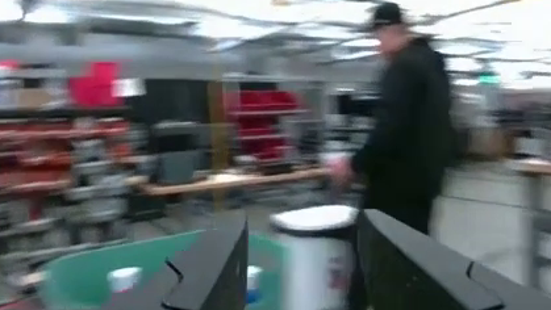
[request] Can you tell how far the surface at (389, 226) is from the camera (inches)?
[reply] 3.6 inches, roughly.
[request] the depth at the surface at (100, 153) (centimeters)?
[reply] Maybe 219.8 centimeters.
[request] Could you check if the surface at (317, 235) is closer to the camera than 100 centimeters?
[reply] No.
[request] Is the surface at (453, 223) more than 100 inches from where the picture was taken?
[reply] Yes.
